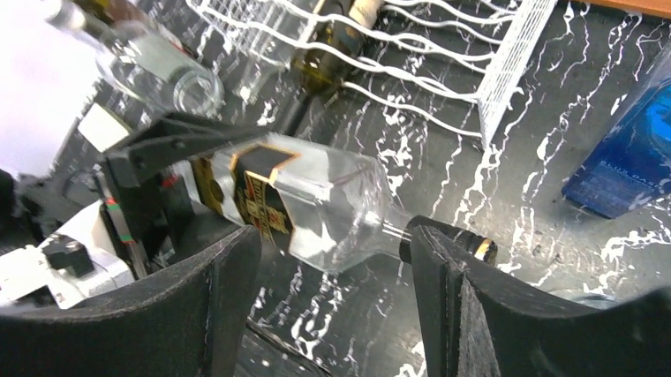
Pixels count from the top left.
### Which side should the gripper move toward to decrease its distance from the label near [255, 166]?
left

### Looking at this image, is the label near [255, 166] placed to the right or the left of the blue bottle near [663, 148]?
left

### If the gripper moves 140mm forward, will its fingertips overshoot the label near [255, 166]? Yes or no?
yes

